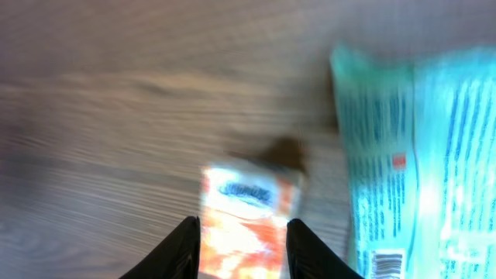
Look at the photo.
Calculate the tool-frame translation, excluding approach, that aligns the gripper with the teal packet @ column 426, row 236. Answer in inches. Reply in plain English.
It's 3.4 inches to the right and 0.8 inches down.
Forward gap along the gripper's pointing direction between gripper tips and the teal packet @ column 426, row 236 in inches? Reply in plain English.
Around 0.7 inches to go.
